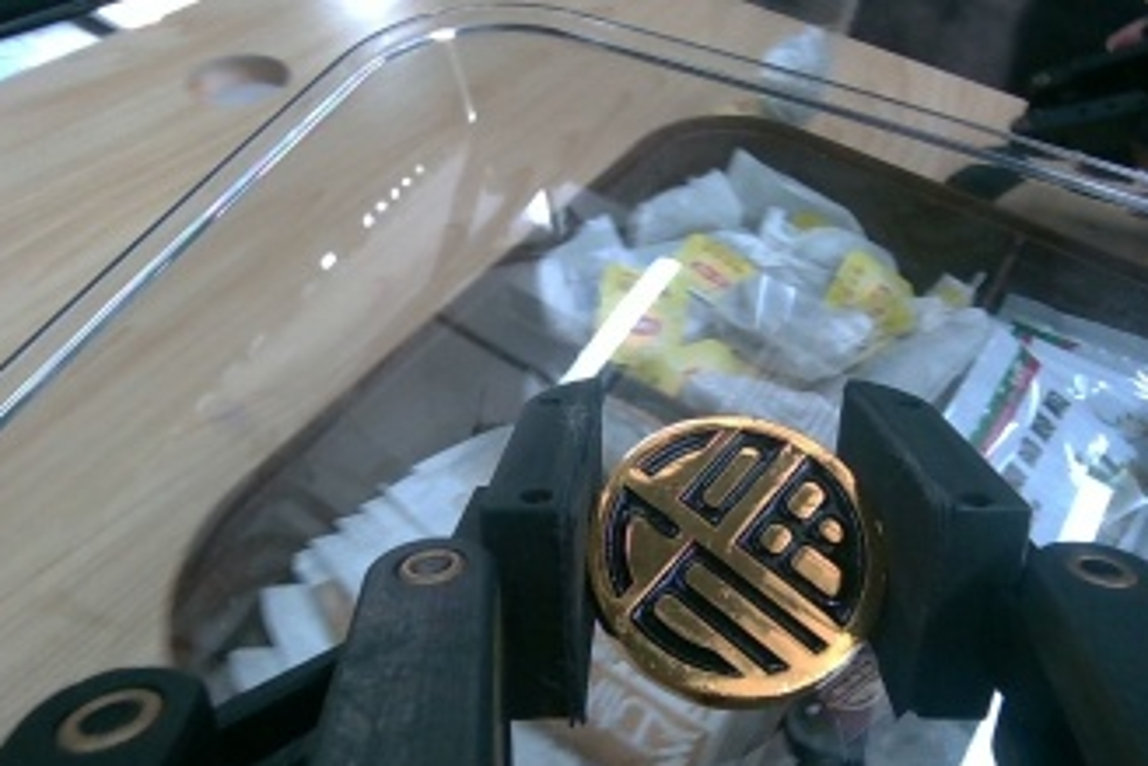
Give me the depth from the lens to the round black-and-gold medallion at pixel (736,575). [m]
0.091 meters
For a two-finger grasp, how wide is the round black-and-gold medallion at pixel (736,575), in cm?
3.3 centimeters
